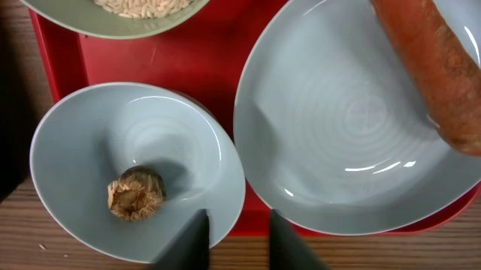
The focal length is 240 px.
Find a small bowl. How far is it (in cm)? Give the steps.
Position in the image: (75, 165)
Edge pixels: (39, 195), (233, 145)
Size in pixels = √((233 − 39)² + (195 − 145)²) = 200 px
Physical size ≈ 11.1 cm
Distance = focal length × physical size ÷ size in pixels = 240 × 11.1 ÷ 200 = 13.3 cm
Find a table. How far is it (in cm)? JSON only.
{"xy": [45, 251], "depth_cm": 21.8}
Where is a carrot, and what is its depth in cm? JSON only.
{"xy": [431, 67], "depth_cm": 12.6}
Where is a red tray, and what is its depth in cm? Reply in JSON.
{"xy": [218, 61], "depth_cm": 15.7}
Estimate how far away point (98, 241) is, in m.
0.153
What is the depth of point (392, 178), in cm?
18.7
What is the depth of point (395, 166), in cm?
18.4
